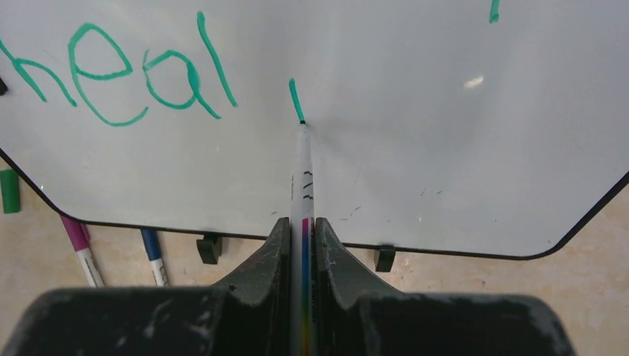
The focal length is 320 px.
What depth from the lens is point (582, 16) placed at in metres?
0.131

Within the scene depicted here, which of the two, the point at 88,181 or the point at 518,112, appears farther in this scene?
the point at 88,181

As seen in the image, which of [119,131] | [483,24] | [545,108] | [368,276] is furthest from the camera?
[119,131]

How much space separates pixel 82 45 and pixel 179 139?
68 millimetres

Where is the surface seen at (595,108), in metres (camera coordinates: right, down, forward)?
(0.141, -0.035, 0.159)

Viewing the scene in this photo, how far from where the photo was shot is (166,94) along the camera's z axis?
0.181 meters

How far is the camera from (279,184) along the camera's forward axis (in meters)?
0.225

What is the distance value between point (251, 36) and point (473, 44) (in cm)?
10.2

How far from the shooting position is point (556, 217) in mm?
219

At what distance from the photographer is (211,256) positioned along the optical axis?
279 millimetres

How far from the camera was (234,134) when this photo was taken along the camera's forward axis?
0.197 meters

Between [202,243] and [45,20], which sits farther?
[202,243]

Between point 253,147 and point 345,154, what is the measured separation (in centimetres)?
5.7

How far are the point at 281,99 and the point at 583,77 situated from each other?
147 mm

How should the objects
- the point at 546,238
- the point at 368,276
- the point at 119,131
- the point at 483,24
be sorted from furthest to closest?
1. the point at 546,238
2. the point at 119,131
3. the point at 483,24
4. the point at 368,276

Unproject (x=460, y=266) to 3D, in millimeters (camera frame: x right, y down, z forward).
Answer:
(134, 81, 292)

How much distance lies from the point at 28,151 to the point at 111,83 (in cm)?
11.1

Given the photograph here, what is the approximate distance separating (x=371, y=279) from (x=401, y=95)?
11.5cm

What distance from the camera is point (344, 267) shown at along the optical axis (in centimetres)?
8.6

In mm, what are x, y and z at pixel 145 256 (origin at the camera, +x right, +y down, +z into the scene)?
(-162, 76, 306)

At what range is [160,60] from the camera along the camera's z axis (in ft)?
0.543

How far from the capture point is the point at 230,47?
0.156 meters

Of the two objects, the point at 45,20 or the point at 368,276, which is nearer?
the point at 368,276
